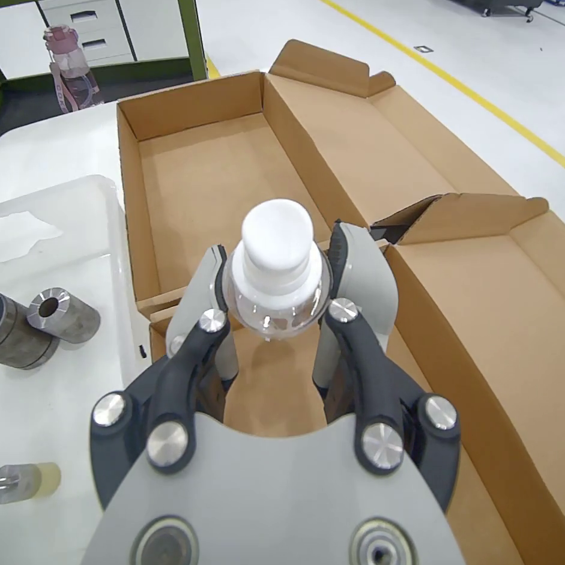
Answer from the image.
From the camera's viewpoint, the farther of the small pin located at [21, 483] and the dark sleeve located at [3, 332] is the dark sleeve.
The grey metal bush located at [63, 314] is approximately 4.0 cm in width.
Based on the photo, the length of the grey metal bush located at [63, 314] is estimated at 6.1 cm.
